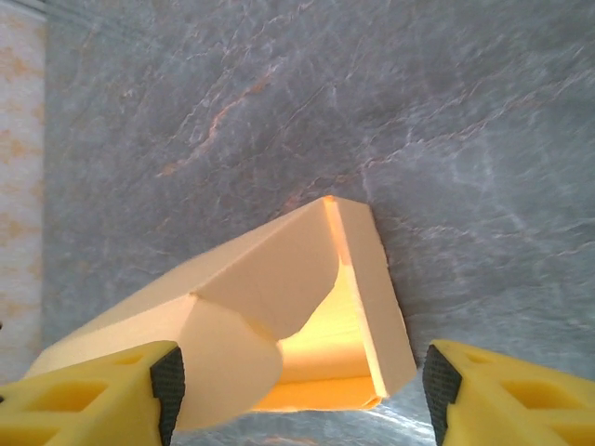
Input: Would you say the spot at pixel x=484, y=257 or the spot at pixel x=264, y=284 is farther from the camera?
Options: the spot at pixel x=484, y=257 | the spot at pixel x=264, y=284
Output: the spot at pixel x=484, y=257
Input: Out of the spot at pixel x=238, y=301 and the spot at pixel x=250, y=36, which is closer in?
Options: the spot at pixel x=238, y=301 | the spot at pixel x=250, y=36
Output: the spot at pixel x=238, y=301
Input: Compute the depth of the spot at pixel x=415, y=368 in camera coordinates.
Options: 20.4 cm | 33.9 cm
Output: 20.4 cm
Input: What's the distance from my viewpoint to the spot at pixel x=562, y=118?
Options: 30.7 cm | 8.7 cm | 16.4 cm
Output: 16.4 cm
